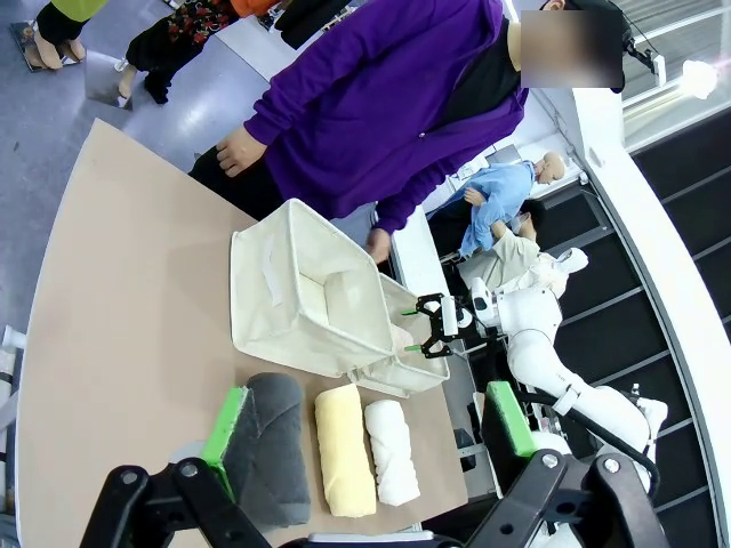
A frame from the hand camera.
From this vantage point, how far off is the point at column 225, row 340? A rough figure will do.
57 cm

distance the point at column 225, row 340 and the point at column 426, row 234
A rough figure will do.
160 cm

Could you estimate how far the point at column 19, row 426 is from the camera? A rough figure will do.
27 cm

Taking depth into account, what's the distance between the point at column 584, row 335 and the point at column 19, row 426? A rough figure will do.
484 cm

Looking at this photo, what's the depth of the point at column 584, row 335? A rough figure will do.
419 cm

